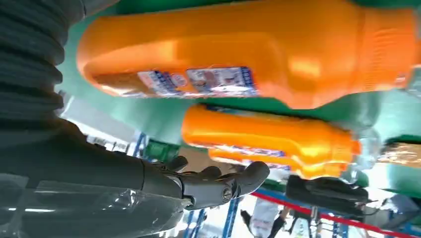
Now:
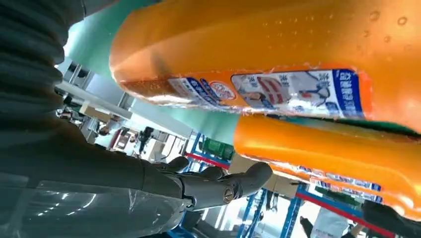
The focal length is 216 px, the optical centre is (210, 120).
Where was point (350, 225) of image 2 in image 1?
[281, 211]
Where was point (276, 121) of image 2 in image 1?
[216, 113]
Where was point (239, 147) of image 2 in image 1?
[187, 136]
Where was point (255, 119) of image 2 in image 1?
[200, 112]
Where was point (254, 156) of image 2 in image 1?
[200, 143]
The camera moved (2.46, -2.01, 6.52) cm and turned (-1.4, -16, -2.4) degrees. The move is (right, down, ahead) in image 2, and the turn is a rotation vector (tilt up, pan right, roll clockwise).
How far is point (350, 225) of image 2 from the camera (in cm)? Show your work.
In image 1: (281, 211)
Lens distortion: small
With the camera's turn undone = (281, 211) rotated by (1.4, 16, 2.4) degrees = (351, 222)
Parallax in y = 222 - 225 = -3 px, too small to triangulate
Depth by eye: about 236.5 cm
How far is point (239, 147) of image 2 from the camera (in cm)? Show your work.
In image 1: (187, 136)
Lens distortion: small
With the camera's turn undone = (187, 136) rotated by (1.4, 16, 2.4) degrees = (247, 131)
Parallax in y = 131 - 147 = -16 px
Pixels from centre = 131 - 120 = 11 px
Depth = (focal length * move down - pixels from centre * move ahead) / parallax = (216 * (-2.01) - 11 * 6.52) / (-16) = (-434.16 - 71.72) / (-16) = -505.88 / (-16) = 31.6 cm
